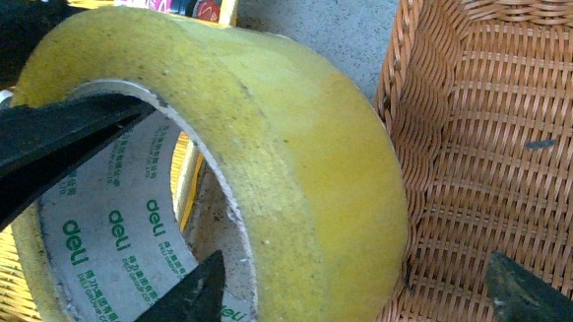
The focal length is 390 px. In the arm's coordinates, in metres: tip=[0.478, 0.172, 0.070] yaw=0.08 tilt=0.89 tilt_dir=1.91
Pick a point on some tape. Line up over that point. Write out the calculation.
Tape: at (296, 147)
Spot straight below the gripper: (346, 260)
Gap right in the image ≈ -0.002 m
Gap up in the image ≈ 0.017 m
Image right, in the arm's axes = (cos(yaw), sin(yaw)) = (cos(0.08), sin(0.08)) = (0.997, 0.080)
Image up, in the arm's axes = (-sin(yaw), cos(yaw)) = (-0.080, 0.997)
Move = gap right × image right + gap up × image up = -0.002 × (0.997, 0.080) + 0.017 × (-0.080, 0.997) = (-0.003, 0.017) m
Target = tip + move = (0.478, 0.172) + (-0.003, 0.017) = (0.475, 0.189) m
Length of the move = √((-0.003)² + 0.017²) = 0.017 m
Already lined up (within 0.02 m)? 0.017 < 0.02, so yes
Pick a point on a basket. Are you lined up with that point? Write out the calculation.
Basket: at (512, 128)
Spot straight below the gripper: (346, 260)
Gap right in the image ≈ 0.075 m
Gap up in the image ≈ 0.095 m
Image right, in the arm's axes = (cos(yaw), sin(yaw)) = (cos(0.08), sin(0.08)) = (0.997, 0.080)
Image up, in the arm's axes = (-sin(yaw), cos(yaw)) = (-0.080, 0.997)
Move = gap right × image right + gap up × image up = 0.075 × (0.997, 0.080) + 0.095 × (-0.080, 0.997) = (0.067, 0.101) m
Target = tip + move = (0.478, 0.172) + (0.067, 0.101) = (0.545, 0.273) m
Length of the move = √(0.067² + 0.101²) = 0.121 m
Lined up (within 0.02 m)? 0.121 ≥ 0.02, so no
